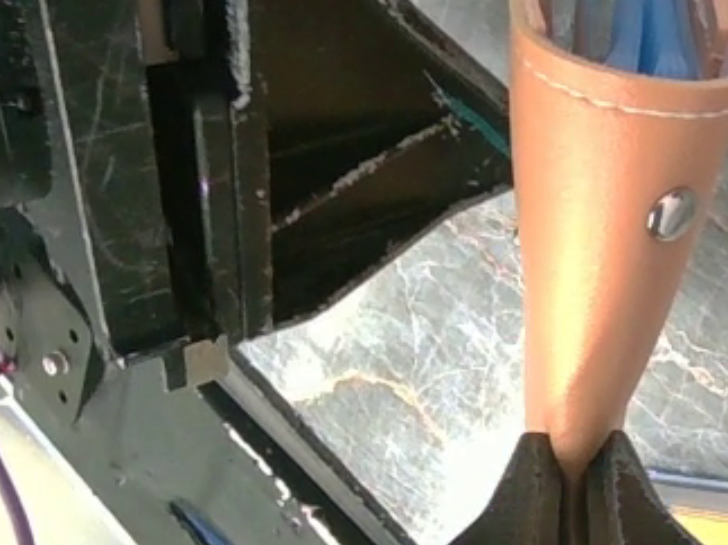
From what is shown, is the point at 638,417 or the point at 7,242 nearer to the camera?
the point at 638,417

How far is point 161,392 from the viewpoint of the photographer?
41.1cm

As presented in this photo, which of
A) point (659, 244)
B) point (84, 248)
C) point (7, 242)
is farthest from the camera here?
point (7, 242)

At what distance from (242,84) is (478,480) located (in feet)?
0.61

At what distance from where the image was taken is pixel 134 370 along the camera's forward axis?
419 mm

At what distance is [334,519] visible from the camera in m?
0.36

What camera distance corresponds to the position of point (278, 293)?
17.5 centimetres

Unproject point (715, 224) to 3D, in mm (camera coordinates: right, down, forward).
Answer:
(79, -11, 210)

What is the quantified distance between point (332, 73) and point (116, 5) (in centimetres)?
4.5

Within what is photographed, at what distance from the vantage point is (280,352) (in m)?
0.35

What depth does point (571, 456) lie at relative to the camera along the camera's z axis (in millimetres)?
122

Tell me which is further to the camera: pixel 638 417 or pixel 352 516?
pixel 352 516

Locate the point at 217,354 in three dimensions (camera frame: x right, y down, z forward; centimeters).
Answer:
(-2.2, 1.3, 15.9)

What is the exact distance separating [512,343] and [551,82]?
0.561ft

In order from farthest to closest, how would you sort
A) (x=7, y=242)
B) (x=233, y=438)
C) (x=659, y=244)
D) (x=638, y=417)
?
(x=7, y=242) → (x=233, y=438) → (x=638, y=417) → (x=659, y=244)

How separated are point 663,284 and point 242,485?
304mm

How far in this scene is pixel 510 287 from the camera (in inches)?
10.31

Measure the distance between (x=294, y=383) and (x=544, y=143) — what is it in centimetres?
25.2

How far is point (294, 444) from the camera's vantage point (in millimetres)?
364

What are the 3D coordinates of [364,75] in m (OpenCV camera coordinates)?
(0.001, -0.032, 0.165)

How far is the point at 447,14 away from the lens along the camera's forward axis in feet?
0.82

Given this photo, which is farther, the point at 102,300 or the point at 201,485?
the point at 201,485

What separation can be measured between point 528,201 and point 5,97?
2.64 inches
